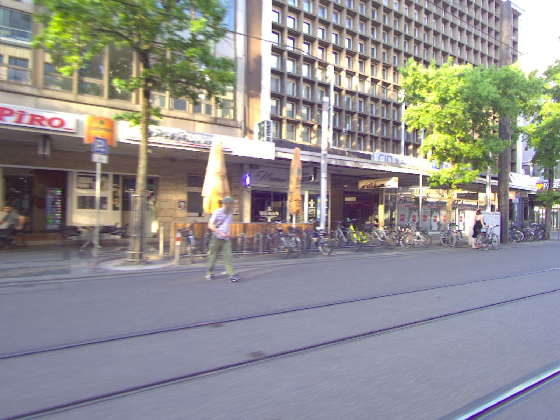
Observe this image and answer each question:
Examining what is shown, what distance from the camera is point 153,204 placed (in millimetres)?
13704

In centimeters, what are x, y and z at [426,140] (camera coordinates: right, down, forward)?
(650, -297, 1539)

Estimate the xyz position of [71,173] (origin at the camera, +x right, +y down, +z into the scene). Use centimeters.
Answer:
(-717, -121, 1182)

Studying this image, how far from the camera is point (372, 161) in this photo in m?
15.9

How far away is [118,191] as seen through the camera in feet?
42.4

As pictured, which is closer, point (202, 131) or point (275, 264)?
point (275, 264)

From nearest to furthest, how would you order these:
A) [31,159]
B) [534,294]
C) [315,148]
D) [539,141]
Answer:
1. [534,294]
2. [31,159]
3. [315,148]
4. [539,141]

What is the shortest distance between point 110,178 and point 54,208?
5576mm

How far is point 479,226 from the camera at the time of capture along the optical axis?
15042 mm

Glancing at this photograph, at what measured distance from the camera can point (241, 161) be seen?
602 inches

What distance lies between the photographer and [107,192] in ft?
40.7

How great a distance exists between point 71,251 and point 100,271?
334 centimetres

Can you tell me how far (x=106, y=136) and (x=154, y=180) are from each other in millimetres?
3903

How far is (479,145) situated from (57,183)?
1974 cm

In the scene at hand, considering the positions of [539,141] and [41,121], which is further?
[539,141]

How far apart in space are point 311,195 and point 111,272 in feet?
42.5

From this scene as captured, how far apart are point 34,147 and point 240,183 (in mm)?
7498

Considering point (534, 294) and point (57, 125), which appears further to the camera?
point (57, 125)

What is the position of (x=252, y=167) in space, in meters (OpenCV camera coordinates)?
(-1.26, -1.87, 15.62)

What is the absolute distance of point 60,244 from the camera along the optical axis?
1137 cm

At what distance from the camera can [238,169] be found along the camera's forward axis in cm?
1523

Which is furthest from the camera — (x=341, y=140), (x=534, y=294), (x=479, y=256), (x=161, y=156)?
(x=341, y=140)

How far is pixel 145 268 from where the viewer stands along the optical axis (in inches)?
320
